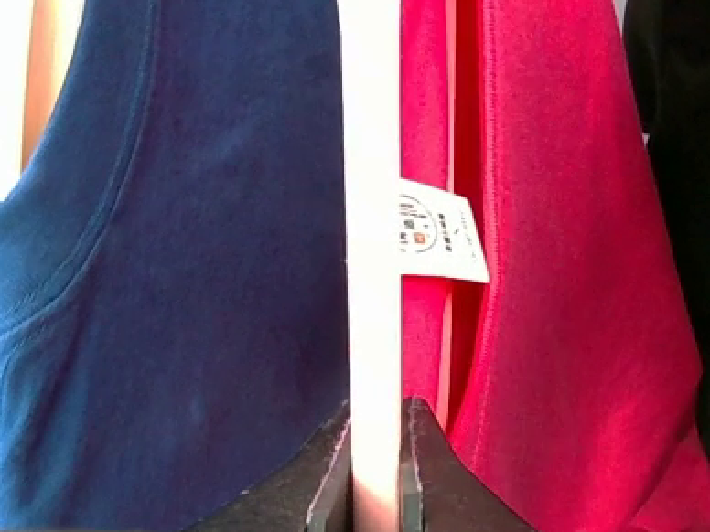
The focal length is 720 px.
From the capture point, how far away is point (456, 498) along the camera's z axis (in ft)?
0.29

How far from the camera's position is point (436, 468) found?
101 millimetres

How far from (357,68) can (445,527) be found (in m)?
0.07

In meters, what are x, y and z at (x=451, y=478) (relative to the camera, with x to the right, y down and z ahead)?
(0.013, 0.030, 0.098)

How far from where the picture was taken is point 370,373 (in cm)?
10.9

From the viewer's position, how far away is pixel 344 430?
4.77 inches

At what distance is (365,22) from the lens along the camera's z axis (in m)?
0.11

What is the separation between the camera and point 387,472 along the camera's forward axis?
0.347ft

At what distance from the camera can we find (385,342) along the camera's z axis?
4.35 inches

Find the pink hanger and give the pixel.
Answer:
(374, 216)

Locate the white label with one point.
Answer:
[438, 234]

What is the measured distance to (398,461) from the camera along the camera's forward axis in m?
0.11

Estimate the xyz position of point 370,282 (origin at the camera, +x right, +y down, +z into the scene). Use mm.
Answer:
(3, 3, 112)
